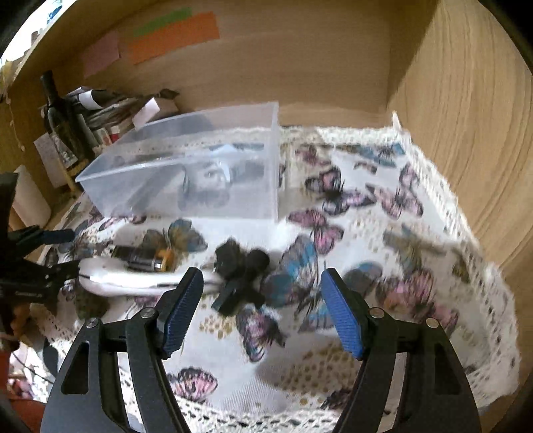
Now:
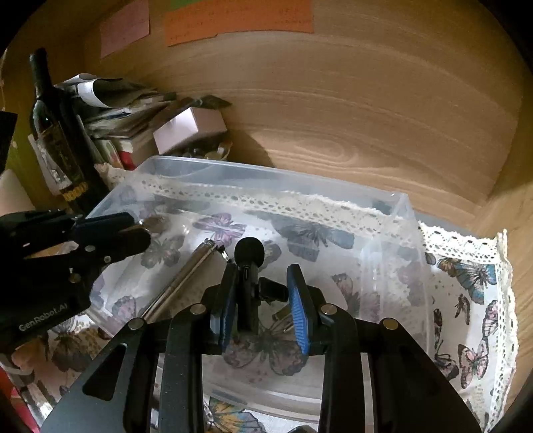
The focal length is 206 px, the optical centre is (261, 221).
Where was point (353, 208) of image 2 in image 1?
[261, 130]
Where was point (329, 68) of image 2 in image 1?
[232, 55]
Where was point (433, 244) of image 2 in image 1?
[329, 139]
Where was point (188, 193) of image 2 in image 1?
[157, 148]
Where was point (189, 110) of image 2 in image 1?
[152, 99]
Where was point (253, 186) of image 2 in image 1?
[195, 130]
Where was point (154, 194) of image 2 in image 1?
[135, 155]
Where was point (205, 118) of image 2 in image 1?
[163, 102]
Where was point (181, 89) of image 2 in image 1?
[145, 90]
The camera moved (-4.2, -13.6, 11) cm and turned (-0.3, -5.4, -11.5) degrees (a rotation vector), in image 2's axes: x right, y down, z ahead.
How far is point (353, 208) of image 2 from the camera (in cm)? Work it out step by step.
In image 1: (261, 130)
Lens distortion: too large to triangulate
Depth by eye: about 21.6 cm
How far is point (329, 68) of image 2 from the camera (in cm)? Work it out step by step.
In image 1: (232, 55)
Lens distortion: too large to triangulate
Depth by eye: about 17.5 cm
